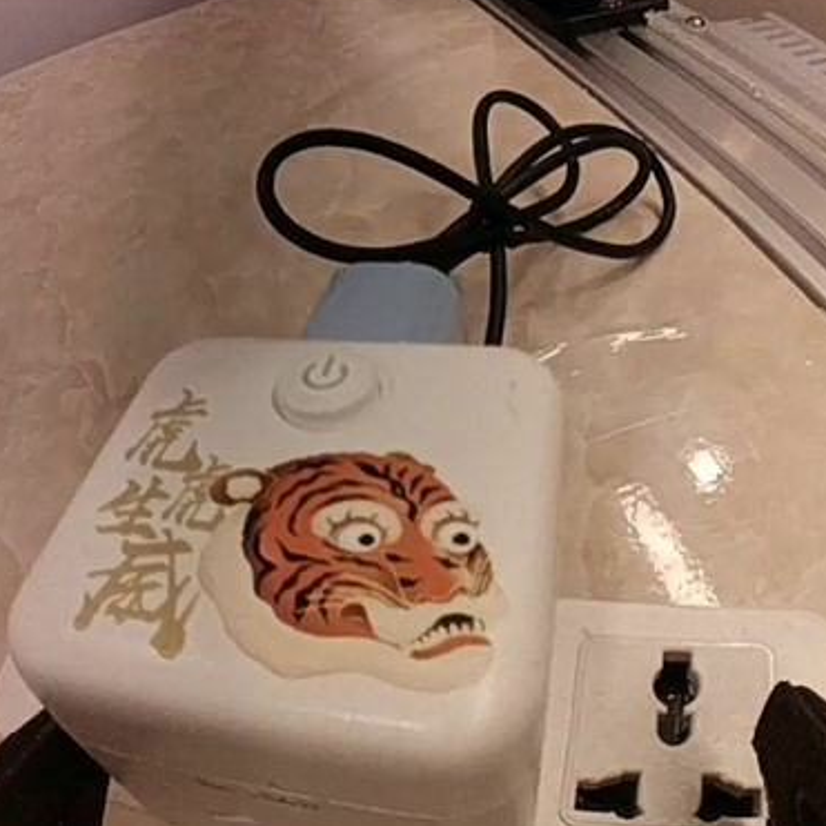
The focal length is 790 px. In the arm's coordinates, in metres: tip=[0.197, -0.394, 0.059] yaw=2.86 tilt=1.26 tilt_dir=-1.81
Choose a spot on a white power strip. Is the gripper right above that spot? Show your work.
White power strip: at (649, 793)
Spot straight below the gripper: (426, 749)
Gap right in the image ~ 0.031 m
Gap up in the image ~ -0.003 m
Image right, in the arm's axes = (cos(yaw), sin(yaw)) = (cos(2.86), sin(2.86)) = (-0.961, 0.278)
Image up, in the arm's axes = (-sin(yaw), cos(yaw)) = (-0.278, -0.961)
Move = gap right * image right + gap up * image up = 0.031 * (-0.961, 0.278) + (-0.003) * (-0.278, -0.961) = (-0.029, 0.012) m
Goal = tip + move = (0.197, -0.394) + (-0.029, 0.012) = (0.168, -0.382) m
Length of the move = sqrt((-0.029)**2 + 0.012**2) = 0.031 m
Lined up (within 0.02 m)? 0.031 >= 0.02, so no
